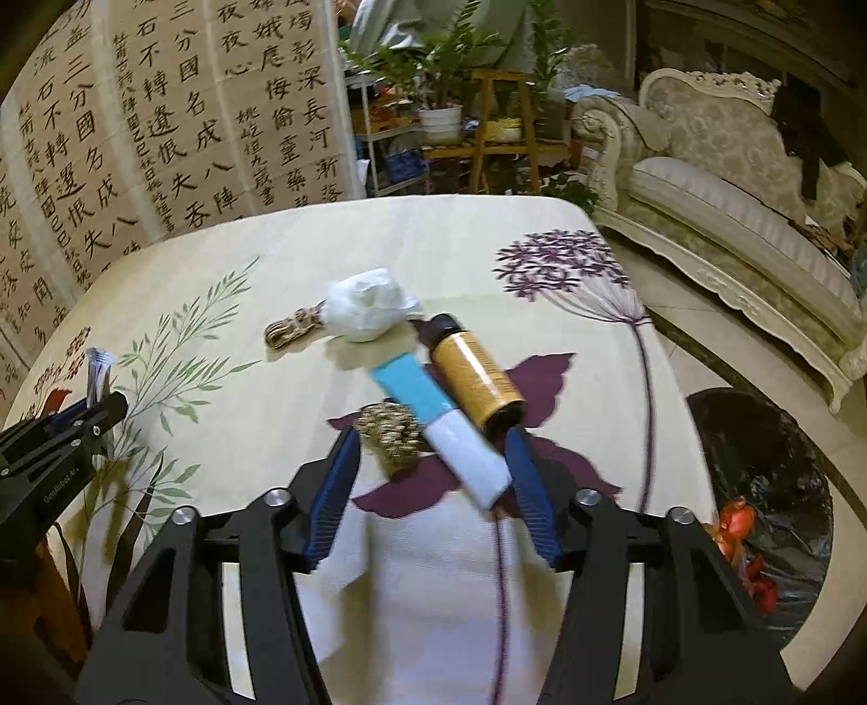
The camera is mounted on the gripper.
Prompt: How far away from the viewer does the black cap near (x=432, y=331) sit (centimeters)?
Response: 17 cm

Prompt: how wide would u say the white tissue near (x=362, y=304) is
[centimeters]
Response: 5 cm

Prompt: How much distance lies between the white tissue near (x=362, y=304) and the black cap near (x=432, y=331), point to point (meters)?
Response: 0.04 m

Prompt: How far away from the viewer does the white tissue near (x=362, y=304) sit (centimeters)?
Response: 18 cm

